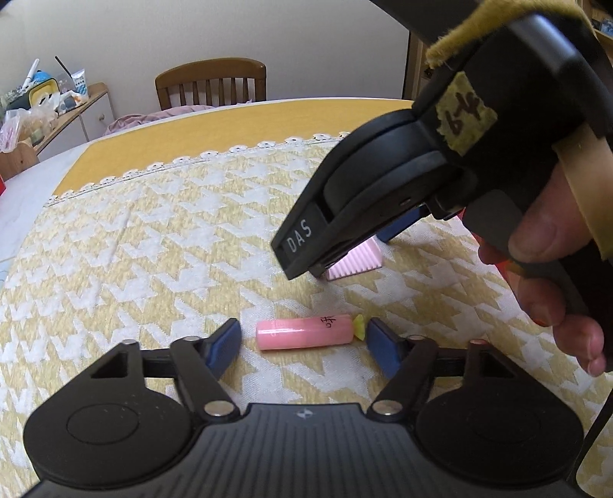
What length does the pink cylinder have? 5.3cm
Find the true width of the pink cylinder. 1.6cm
Now find how far the pink comb at (x=363, y=258) is from the pink cylinder at (x=322, y=331). 7.2cm
Which object has the greater depth, the pink cylinder or the pink comb at (x=363, y=258)? The pink comb
